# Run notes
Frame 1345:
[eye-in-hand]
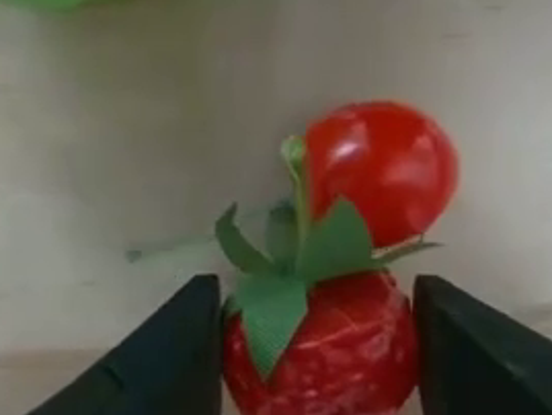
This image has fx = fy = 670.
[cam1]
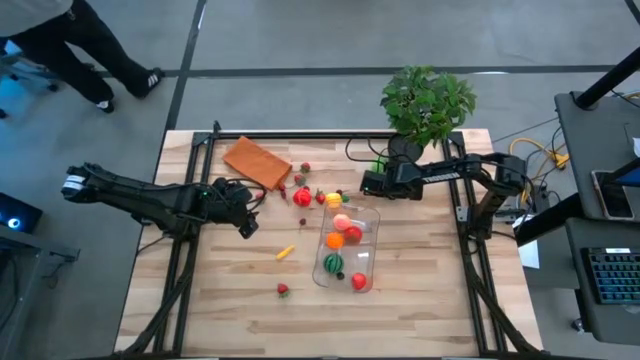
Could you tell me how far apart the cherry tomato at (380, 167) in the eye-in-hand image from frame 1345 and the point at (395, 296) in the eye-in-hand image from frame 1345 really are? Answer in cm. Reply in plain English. The straight-line distance between the cherry tomato at (380, 167) in the eye-in-hand image from frame 1345 and the point at (395, 296) in the eye-in-hand image from frame 1345 is 2cm.
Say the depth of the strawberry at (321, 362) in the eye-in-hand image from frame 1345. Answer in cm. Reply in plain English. The image puts the strawberry at (321, 362) in the eye-in-hand image from frame 1345 at a depth of 9cm.
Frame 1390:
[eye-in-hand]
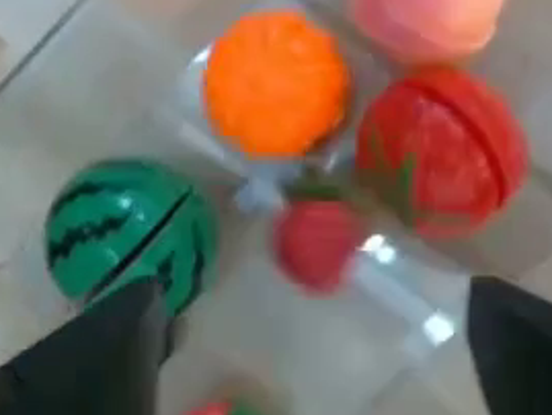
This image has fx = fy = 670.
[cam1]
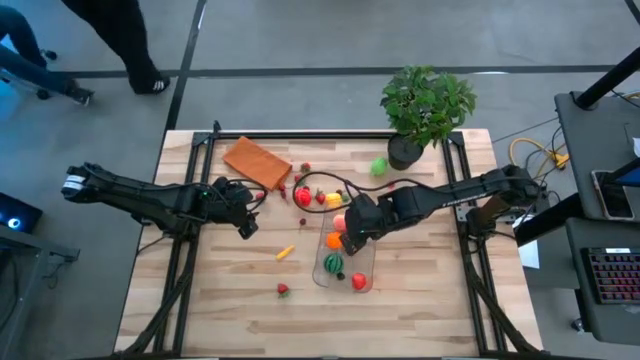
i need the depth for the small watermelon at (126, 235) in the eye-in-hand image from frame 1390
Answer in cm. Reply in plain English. The depth of the small watermelon at (126, 235) in the eye-in-hand image from frame 1390 is 22cm.
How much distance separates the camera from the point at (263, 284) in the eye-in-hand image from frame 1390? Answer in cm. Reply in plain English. Along the camera's viewing axis, the point at (263, 284) in the eye-in-hand image from frame 1390 is 27cm out.
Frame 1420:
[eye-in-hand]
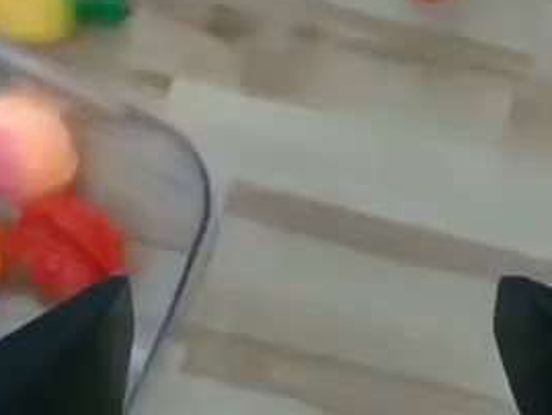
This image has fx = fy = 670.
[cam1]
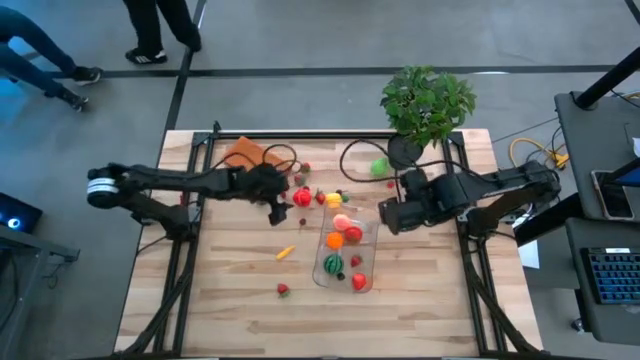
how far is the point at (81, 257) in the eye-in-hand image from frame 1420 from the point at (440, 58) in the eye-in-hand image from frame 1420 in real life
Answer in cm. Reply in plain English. From the point at (440, 58) in the eye-in-hand image from frame 1420 to the point at (81, 257) in the eye-in-hand image from frame 1420 it is 20cm.
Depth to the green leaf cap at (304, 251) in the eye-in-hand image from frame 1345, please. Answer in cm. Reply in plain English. Seen from the camera, the green leaf cap at (304, 251) in the eye-in-hand image from frame 1345 lies at a depth of 10cm.
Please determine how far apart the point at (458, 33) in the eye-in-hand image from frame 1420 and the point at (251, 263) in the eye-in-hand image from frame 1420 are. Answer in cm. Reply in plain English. Measured point to point, the point at (458, 33) in the eye-in-hand image from frame 1420 and the point at (251, 263) in the eye-in-hand image from frame 1420 are 16cm apart.
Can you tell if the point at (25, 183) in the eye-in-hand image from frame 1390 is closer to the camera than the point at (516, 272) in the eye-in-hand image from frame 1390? no
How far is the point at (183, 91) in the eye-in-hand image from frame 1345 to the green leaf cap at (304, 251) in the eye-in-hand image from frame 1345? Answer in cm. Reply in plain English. Taking depth into account, the point at (183, 91) in the eye-in-hand image from frame 1345 and the green leaf cap at (304, 251) in the eye-in-hand image from frame 1345 are 4cm apart.
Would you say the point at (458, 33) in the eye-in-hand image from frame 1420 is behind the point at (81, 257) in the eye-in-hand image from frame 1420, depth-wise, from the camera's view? yes
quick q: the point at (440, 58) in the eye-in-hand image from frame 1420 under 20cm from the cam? no
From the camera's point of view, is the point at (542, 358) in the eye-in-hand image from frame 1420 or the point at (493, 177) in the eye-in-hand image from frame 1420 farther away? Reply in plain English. From the camera's viewpoint, the farther of the point at (493, 177) in the eye-in-hand image from frame 1420 and the point at (542, 358) in the eye-in-hand image from frame 1420 is the point at (493, 177) in the eye-in-hand image from frame 1420.
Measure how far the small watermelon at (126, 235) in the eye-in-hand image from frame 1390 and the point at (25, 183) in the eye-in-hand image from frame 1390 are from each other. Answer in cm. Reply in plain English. distance from the small watermelon at (126, 235) in the eye-in-hand image from frame 1390 to the point at (25, 183) in the eye-in-hand image from frame 1390 is roughly 10cm
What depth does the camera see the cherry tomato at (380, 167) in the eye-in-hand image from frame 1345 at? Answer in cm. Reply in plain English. From the lens, the cherry tomato at (380, 167) in the eye-in-hand image from frame 1345 is about 10cm away.
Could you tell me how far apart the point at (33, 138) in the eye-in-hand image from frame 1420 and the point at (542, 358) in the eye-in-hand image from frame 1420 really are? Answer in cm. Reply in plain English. Going straight from the point at (33, 138) in the eye-in-hand image from frame 1420 to the point at (542, 358) in the eye-in-hand image from frame 1420 covers 26cm.
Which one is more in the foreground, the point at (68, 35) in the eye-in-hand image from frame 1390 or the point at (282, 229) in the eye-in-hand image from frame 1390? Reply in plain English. Of the point at (282, 229) in the eye-in-hand image from frame 1390 and the point at (68, 35) in the eye-in-hand image from frame 1390, the one nearer the lens is the point at (282, 229) in the eye-in-hand image from frame 1390.
